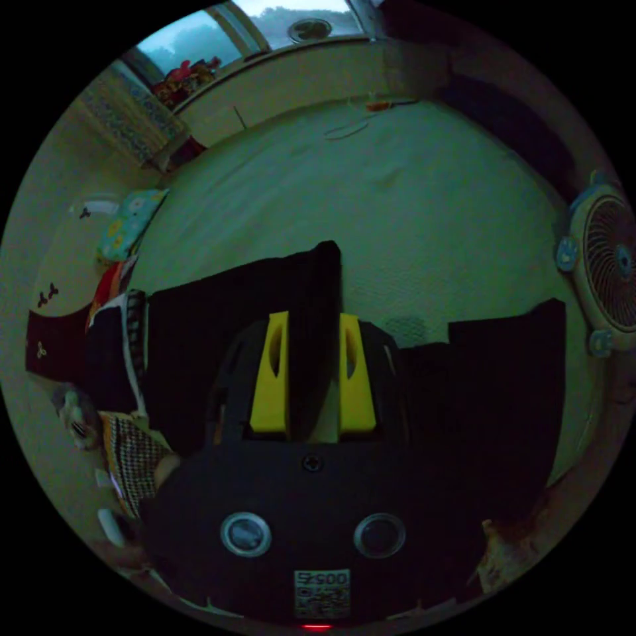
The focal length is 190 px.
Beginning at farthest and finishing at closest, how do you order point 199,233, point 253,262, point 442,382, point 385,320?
point 199,233, point 253,262, point 385,320, point 442,382

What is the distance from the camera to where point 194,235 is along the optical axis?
540 mm

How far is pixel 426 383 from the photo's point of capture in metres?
0.219

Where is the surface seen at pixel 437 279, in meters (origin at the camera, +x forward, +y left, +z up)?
(0.265, -0.194, 0.072)

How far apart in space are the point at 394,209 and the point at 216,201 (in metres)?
0.656

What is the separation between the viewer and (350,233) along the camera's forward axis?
339 millimetres

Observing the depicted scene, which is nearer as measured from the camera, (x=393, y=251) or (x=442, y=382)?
(x=442, y=382)

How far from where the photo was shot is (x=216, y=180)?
0.659 m

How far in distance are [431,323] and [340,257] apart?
0.637 ft

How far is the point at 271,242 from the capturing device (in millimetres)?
398

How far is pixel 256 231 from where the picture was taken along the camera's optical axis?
0.427 m

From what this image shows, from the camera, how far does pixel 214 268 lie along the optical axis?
1.445 feet

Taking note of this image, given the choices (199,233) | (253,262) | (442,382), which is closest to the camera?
(442,382)

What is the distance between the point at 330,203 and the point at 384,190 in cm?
12.9

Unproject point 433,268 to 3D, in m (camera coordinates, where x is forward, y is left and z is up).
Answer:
(0.271, -0.192, 0.092)

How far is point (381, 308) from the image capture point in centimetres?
28.4

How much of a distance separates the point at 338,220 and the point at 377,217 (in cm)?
8.2

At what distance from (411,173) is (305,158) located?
1.202 feet

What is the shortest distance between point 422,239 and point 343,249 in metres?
0.150

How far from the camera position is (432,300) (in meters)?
0.261

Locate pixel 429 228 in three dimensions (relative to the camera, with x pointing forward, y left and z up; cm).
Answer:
(29.1, -21.0, 18.1)

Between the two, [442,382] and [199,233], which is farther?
[199,233]
